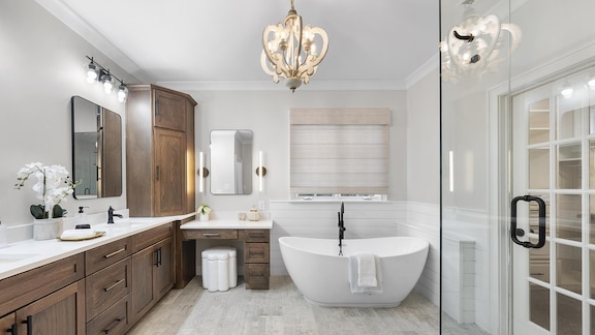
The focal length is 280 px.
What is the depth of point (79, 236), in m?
1.963
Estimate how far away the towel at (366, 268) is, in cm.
268.6
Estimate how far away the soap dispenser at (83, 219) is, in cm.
249.0
